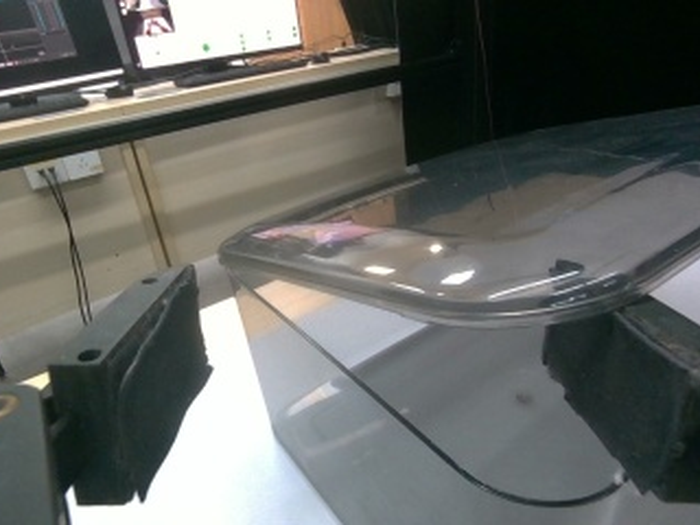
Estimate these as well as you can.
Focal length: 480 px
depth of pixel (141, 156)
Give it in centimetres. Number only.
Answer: 126.5
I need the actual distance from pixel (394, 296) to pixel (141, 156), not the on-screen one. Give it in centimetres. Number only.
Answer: 132.9
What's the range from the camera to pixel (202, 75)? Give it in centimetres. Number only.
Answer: 155.5
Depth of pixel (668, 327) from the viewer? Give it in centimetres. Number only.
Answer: 7.7
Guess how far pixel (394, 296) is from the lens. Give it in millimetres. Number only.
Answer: 107
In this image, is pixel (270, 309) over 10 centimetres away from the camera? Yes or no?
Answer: Yes.
